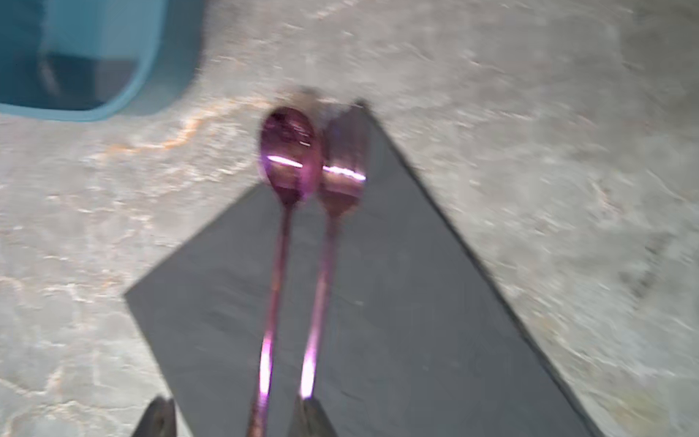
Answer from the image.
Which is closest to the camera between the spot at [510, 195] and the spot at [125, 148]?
spot at [510, 195]

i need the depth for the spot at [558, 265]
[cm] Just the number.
26.7

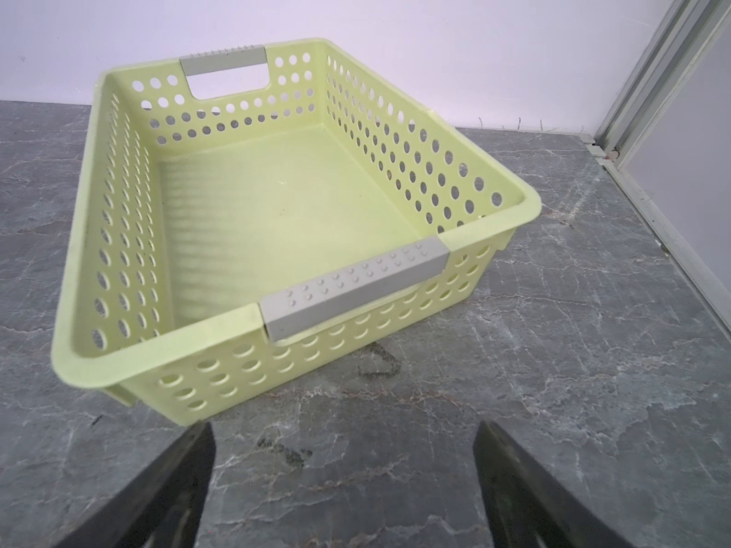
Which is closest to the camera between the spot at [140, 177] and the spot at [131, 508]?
spot at [131, 508]

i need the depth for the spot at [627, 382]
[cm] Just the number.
19.2

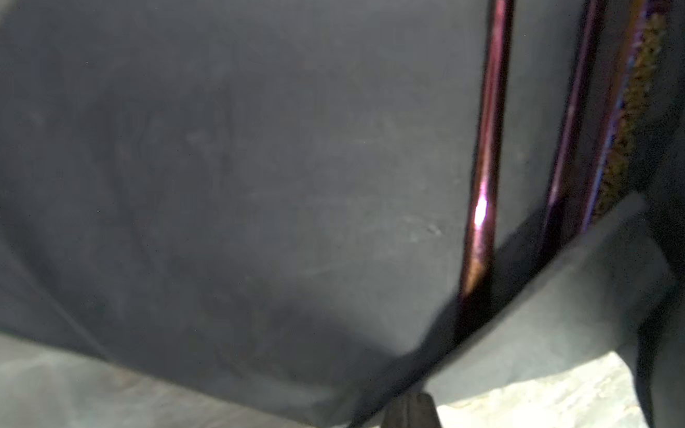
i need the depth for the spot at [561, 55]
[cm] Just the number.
7.4

